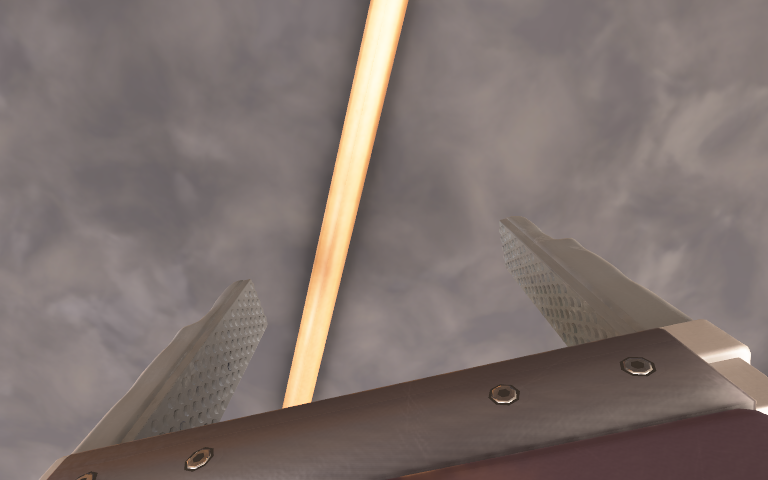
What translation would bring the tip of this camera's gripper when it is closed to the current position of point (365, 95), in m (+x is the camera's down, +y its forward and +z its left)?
(-0.080, 0.002, 0.006)

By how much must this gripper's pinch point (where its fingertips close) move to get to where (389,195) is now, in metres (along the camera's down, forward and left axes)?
(-0.038, 0.033, -0.005)

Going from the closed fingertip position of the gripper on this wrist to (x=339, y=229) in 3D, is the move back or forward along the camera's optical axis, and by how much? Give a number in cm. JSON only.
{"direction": "forward", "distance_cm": 2.2}

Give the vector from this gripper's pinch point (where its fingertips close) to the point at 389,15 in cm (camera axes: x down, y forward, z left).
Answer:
(-11.1, -0.8, -0.5)

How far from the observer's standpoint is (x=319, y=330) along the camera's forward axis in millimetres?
226

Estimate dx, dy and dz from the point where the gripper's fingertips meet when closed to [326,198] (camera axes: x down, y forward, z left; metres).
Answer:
(-0.037, 0.033, 0.028)

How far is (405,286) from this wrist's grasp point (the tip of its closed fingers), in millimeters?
53

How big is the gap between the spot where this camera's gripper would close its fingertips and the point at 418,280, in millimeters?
53

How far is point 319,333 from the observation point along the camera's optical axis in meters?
0.227

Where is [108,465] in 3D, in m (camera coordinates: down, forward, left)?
(0.039, 0.072, 0.048)

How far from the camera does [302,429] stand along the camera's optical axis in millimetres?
68

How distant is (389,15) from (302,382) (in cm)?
19.2

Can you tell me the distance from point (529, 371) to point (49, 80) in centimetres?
24.5

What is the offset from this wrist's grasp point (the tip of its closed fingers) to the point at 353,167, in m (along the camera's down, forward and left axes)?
(-0.050, 0.012, 0.012)

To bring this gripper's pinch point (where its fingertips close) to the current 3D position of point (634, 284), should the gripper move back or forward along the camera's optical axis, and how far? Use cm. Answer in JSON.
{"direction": "back", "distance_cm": 8.0}

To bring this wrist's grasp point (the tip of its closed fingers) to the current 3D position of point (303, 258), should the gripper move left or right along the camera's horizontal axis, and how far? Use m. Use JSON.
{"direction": "left", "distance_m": 0.042}

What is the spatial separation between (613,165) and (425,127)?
100 millimetres

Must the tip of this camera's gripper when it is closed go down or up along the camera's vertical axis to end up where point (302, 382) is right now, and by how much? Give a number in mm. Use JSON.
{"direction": "down", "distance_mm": 66}

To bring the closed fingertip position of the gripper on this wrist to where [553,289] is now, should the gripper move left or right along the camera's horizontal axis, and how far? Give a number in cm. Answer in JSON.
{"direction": "right", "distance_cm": 5.3}

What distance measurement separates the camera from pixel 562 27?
0.193 meters
